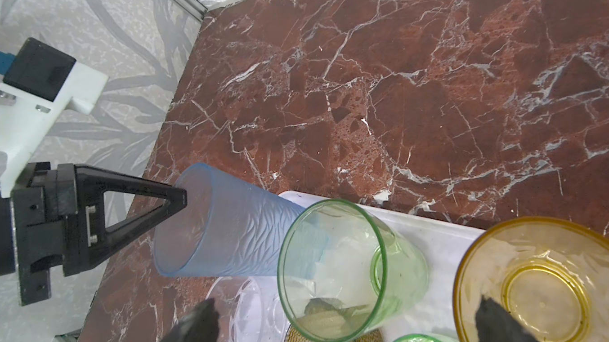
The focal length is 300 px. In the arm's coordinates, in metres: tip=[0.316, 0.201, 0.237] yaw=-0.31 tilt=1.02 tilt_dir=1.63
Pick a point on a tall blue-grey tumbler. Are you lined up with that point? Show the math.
Tall blue-grey tumbler: at (231, 228)
Where the gripper would land if it went straight down: (474, 306)
Gap right in the image ~ -0.147 m
Gap up in the image ~ 0.050 m
Image right, in the arm's axes = (cos(yaw), sin(yaw)) = (cos(-0.31), sin(-0.31)) = (0.952, -0.305)
Image up, in the arm's axes = (-sin(yaw), cos(yaw)) = (0.305, 0.952)
Move = gap right * image right + gap up * image up = -0.147 * (0.952, -0.305) + 0.050 * (0.305, 0.952) = (-0.125, 0.092) m
New position = tip + move = (0.316, 0.201) + (-0.125, 0.092) = (0.191, 0.293) m
Length of the move = sqrt((-0.125)**2 + 0.092**2) = 0.155 m
Lined up (within 0.02 m)? 0.155 >= 0.02, so no
